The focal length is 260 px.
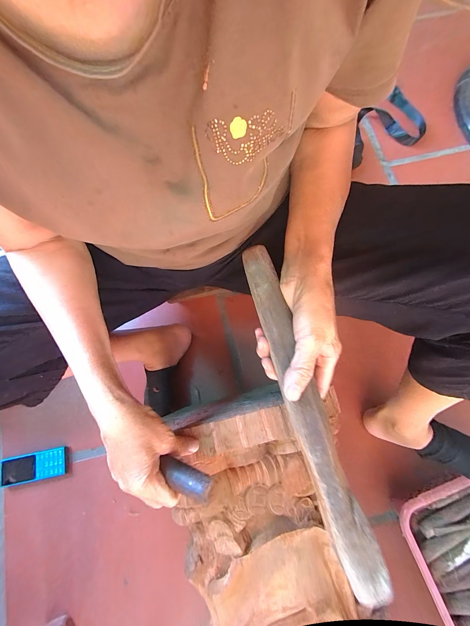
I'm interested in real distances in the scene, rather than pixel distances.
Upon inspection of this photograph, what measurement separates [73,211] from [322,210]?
0.238 meters

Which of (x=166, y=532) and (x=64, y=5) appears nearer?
(x=64, y=5)

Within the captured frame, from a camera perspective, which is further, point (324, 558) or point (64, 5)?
point (324, 558)

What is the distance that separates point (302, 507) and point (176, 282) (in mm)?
360

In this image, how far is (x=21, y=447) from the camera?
528mm

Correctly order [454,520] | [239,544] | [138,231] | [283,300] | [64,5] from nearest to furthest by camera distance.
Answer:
[64,5] → [138,231] → [283,300] → [239,544] → [454,520]

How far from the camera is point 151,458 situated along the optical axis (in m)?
0.264

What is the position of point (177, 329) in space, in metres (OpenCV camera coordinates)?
(-0.120, 0.034, 0.536)

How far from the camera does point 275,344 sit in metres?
0.267

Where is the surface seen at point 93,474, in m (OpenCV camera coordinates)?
(-0.294, 0.336, 0.533)

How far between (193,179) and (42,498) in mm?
651

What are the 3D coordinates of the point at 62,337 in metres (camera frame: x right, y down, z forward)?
(-0.188, 0.027, 0.280)

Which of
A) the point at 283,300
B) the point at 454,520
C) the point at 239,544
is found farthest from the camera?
the point at 454,520

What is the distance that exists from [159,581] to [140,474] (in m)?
0.425

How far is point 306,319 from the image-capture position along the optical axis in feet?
0.807

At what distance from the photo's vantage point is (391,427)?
0.469 metres

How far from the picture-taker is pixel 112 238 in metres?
0.246

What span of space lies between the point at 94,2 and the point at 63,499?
0.702m

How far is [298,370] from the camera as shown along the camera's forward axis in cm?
24.2

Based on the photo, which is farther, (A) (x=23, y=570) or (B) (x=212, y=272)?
(A) (x=23, y=570)

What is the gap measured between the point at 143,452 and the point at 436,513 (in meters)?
0.519

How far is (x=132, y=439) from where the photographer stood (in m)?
0.254

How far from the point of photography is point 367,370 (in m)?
0.554
